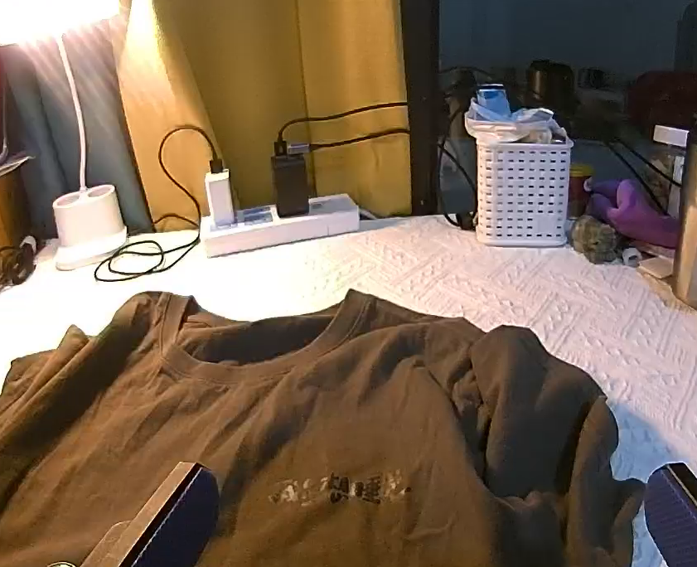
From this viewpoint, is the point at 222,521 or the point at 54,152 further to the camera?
the point at 54,152

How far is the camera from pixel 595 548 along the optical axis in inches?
7.76

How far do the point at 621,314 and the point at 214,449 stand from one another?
1.105 ft

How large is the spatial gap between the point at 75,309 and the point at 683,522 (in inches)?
21.73

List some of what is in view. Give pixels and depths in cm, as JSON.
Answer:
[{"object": "white table cover", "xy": [602, 319], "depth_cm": 38.6}]

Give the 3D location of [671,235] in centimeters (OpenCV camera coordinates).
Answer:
(32.8, -5.6, 44.9)

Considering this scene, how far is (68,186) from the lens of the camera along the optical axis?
24.91 inches

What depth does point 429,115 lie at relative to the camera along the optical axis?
0.55 metres

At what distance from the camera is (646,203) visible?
0.46 meters

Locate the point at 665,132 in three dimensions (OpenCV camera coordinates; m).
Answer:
(0.337, -0.175, 0.464)

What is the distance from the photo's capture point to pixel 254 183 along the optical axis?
24.47 inches

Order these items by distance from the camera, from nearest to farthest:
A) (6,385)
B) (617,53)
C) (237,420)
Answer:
(237,420), (6,385), (617,53)

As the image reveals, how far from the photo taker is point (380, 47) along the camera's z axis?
1.626 ft

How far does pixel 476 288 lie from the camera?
455mm

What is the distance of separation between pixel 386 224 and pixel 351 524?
16.34 inches

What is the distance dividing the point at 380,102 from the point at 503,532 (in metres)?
0.46

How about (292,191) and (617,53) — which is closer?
(292,191)

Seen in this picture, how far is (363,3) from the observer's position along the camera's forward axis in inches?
18.59
